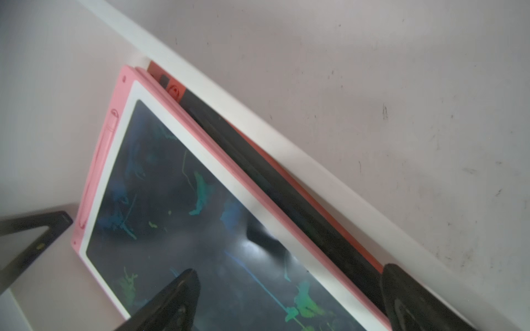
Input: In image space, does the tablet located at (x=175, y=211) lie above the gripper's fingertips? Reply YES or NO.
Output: YES
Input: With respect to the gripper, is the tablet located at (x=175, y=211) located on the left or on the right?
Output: Left
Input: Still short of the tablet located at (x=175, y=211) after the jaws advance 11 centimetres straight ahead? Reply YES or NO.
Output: NO
